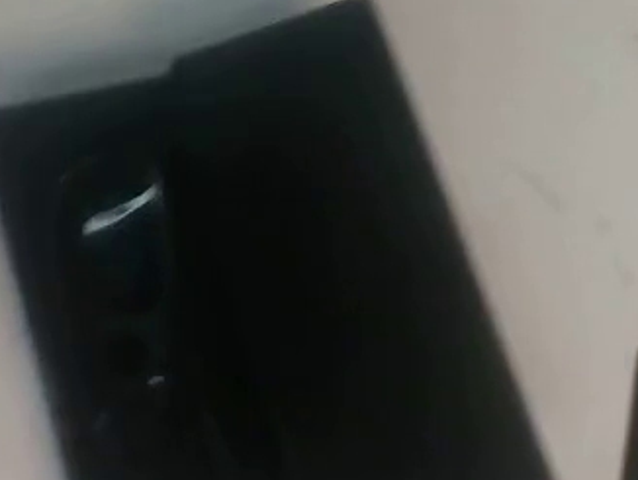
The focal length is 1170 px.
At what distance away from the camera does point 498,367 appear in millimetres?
331

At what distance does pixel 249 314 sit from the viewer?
0.348 metres

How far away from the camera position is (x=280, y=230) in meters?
0.350

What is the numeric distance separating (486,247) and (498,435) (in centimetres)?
8.6

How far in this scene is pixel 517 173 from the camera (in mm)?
405

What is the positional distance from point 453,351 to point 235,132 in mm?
95

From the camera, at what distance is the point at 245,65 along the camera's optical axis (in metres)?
0.366

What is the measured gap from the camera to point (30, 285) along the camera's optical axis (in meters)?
0.356

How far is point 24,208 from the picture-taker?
36.2 cm

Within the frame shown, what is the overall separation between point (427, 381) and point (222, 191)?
3.35 inches

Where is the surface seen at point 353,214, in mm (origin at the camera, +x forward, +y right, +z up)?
(345, 10, 7)

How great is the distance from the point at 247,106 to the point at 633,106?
0.144 meters

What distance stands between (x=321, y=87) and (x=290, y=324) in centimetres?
7.3

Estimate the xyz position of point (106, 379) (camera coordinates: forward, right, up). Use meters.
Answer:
(0.345, -0.062, -0.041)

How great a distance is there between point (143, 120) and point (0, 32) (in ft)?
0.201

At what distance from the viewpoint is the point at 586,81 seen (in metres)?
0.419

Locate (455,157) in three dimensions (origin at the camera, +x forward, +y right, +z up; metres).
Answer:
(0.402, 0.046, 0.028)

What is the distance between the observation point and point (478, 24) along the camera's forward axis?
1.369ft
